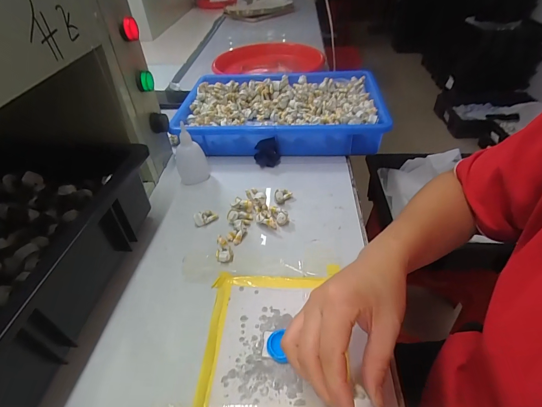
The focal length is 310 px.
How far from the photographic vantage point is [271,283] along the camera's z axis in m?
0.346

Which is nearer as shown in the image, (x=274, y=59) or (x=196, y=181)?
(x=196, y=181)

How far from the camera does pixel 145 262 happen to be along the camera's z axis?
1.239 ft

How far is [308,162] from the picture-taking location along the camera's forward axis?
52.9cm

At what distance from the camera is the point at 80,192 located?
1.217ft

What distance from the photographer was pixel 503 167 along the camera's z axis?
0.283 m

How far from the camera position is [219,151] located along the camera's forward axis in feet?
1.777

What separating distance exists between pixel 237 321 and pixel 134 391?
0.107 meters

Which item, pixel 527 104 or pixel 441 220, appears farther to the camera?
pixel 527 104

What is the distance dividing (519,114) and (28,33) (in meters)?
2.381

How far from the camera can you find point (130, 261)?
372 millimetres

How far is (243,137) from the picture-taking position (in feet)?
1.691

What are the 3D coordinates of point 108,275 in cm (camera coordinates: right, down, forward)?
(-18.5, 8.2, 35.2)

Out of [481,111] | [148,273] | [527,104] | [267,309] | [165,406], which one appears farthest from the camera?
[481,111]

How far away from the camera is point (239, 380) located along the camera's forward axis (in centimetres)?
27.2

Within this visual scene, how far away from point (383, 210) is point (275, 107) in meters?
0.387

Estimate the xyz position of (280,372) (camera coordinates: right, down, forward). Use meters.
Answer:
(0.009, 0.151, 0.275)

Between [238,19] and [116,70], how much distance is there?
109.8cm

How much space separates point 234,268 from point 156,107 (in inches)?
11.39

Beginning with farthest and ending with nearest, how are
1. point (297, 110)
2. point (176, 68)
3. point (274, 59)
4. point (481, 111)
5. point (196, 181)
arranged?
point (481, 111)
point (176, 68)
point (274, 59)
point (297, 110)
point (196, 181)

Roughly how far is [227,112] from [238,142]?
119mm

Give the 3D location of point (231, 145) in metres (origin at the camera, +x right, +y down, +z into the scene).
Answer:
(-0.069, -0.099, 0.533)

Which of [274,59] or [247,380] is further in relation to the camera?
[274,59]
